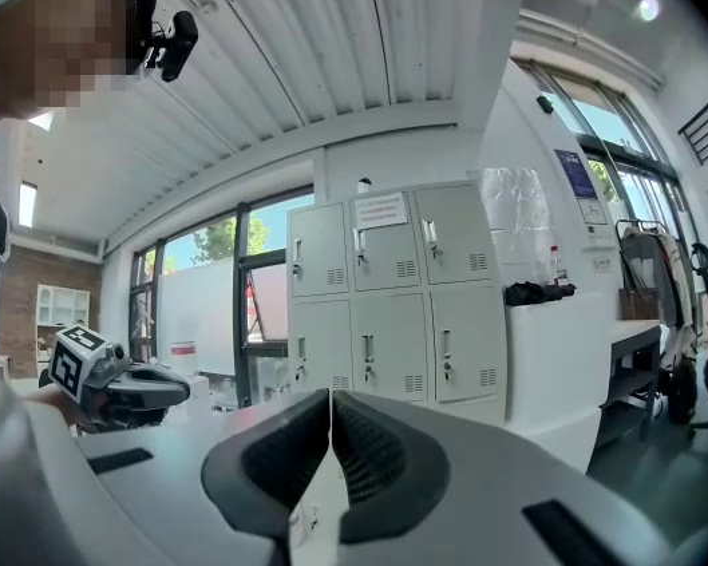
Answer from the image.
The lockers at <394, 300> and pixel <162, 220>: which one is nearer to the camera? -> the lockers at <394, 300>
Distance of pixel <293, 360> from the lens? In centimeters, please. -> 84.9 cm
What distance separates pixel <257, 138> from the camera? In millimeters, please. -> 1563 mm
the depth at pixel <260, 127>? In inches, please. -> 57.5 in
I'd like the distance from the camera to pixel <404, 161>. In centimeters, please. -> 144.3 cm
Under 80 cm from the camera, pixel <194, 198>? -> no
